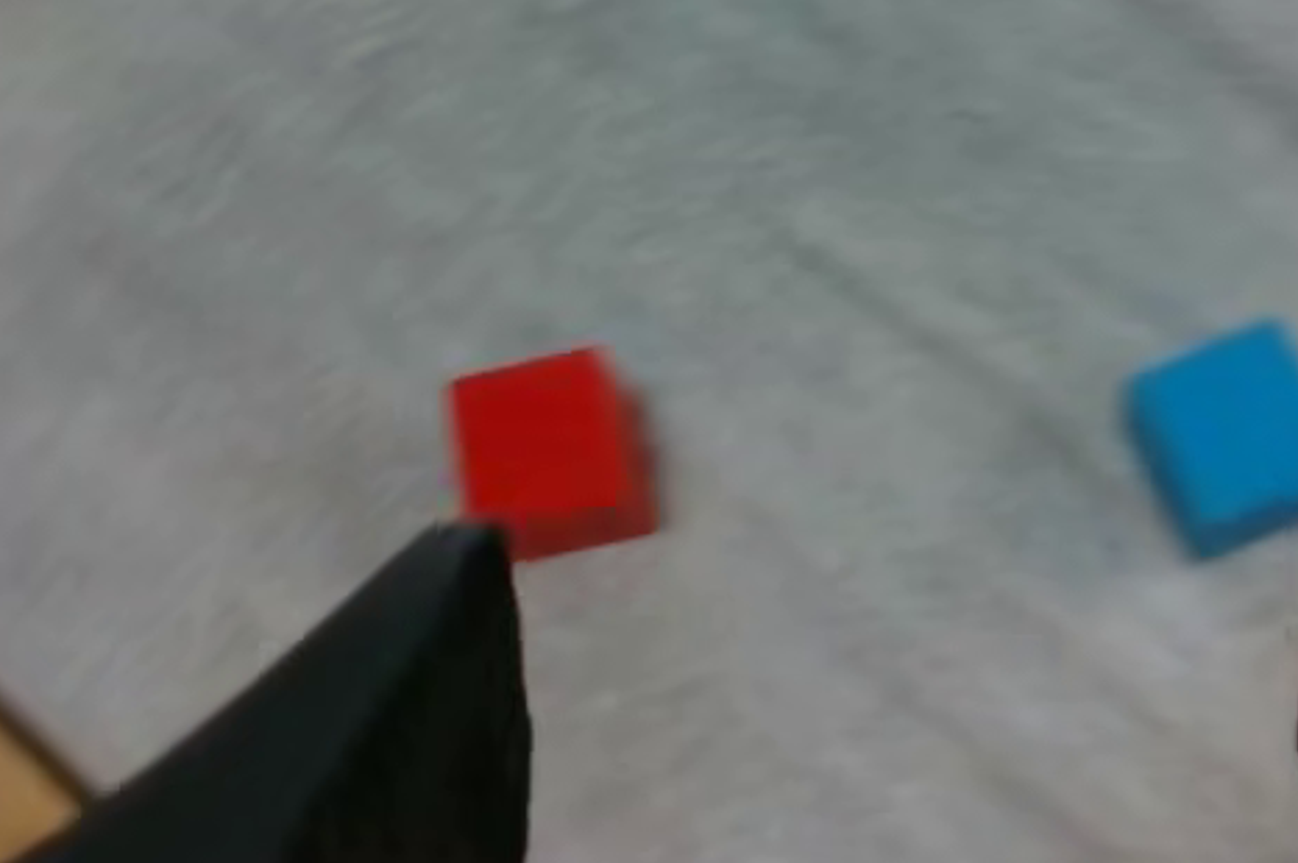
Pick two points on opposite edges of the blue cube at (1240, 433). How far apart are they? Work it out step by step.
Actual size ≈ 4.4 cm
Endpoints: (1198, 348), (1285, 522)
Size in the image = √((1285 − 1198)² + (522 − 348)²) = 195 px
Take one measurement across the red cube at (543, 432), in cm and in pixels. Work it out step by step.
Actual size ≈ 4.6 cm
Endpoints: (528, 363), (569, 548)
Size in the image = √((569 − 528)² + (548 − 363)²) = 189 px
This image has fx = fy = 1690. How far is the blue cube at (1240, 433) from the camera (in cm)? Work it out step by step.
Depth = focal length × actual size ÷ size in the image = 1690 × 4.4 ÷ 195 = 38.1 cm
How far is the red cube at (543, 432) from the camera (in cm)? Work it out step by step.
Depth = focal length × actual size ÷ size in the image = 1690 × 4.6 ÷ 189 = 41.1 cm
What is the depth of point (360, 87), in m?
0.484
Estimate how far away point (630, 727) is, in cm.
40.8
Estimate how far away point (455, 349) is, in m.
0.451
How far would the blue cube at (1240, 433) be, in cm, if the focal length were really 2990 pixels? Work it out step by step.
Depth = focal length × actual size ÷ size in the image = 2990 × 4.4 ÷ 195 = 67.5 cm
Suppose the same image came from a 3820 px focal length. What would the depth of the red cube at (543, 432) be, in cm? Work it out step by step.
Depth = focal length × actual size ÷ size in the image = 3820 × 4.6 ÷ 189 = 93.0 cm
